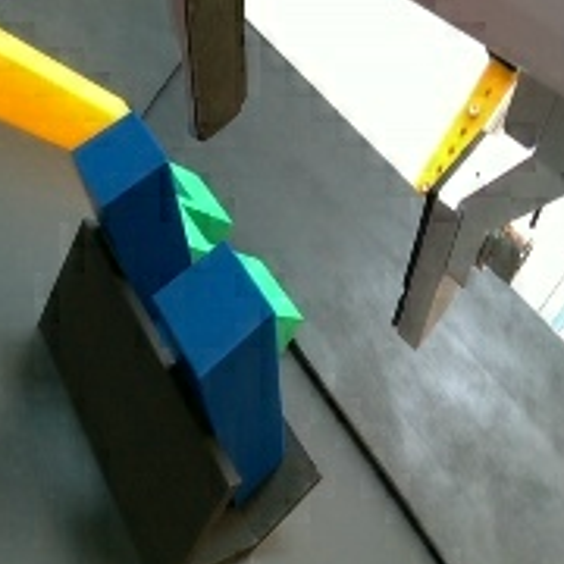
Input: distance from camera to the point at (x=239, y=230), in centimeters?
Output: 49.1 cm
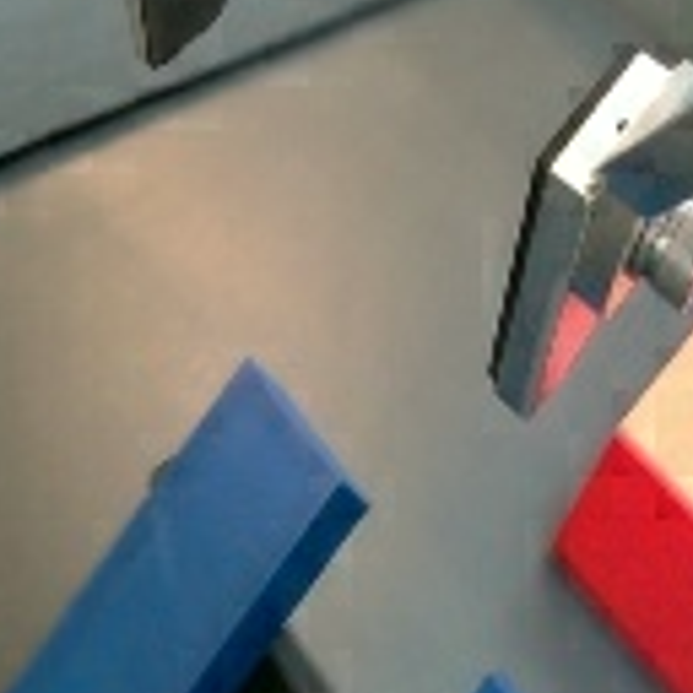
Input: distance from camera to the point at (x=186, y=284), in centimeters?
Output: 32.1 cm
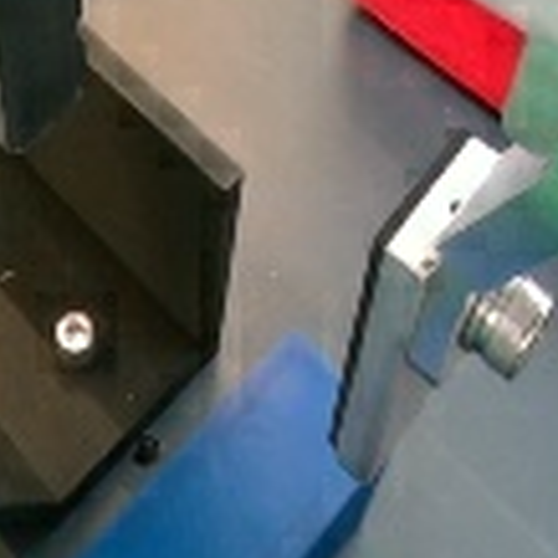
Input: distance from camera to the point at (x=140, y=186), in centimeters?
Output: 19.6 cm
